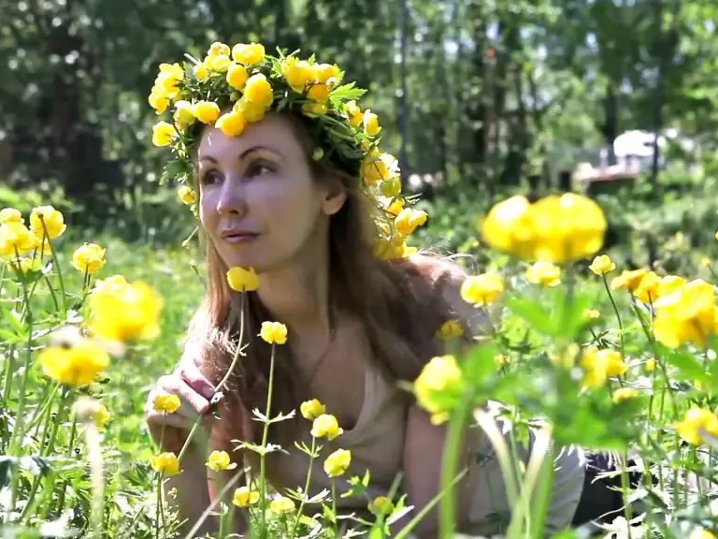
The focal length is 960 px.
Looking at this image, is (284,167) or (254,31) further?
(254,31)

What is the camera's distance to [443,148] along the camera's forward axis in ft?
48.8

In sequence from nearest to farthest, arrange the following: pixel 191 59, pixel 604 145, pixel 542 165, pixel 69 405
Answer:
pixel 69 405
pixel 191 59
pixel 542 165
pixel 604 145

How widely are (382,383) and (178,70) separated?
64cm

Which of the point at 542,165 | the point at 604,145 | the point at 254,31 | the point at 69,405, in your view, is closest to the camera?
the point at 69,405

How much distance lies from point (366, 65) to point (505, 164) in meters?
2.84

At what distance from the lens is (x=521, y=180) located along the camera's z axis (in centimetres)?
1434

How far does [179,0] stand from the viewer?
1199 cm

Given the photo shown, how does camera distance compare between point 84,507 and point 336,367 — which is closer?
point 84,507

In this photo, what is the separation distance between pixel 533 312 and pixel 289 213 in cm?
101

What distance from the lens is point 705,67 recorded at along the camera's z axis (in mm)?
16198

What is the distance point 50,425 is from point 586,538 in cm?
81

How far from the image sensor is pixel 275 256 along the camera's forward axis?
1.53 meters

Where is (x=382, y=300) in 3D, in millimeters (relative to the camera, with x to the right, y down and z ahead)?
(42, 55, 1697)

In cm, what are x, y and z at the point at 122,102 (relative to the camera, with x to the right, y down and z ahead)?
(-328, -231, 1325)

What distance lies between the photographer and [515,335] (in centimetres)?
263

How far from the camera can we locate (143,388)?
2.38 m

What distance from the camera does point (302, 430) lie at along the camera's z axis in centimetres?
170

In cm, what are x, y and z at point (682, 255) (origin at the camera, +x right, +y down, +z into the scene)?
(162, -7, 482)

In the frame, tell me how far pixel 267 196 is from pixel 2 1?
475 inches

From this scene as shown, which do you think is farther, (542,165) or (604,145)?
(604,145)

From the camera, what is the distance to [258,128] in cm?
155

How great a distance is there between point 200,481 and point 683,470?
752 millimetres
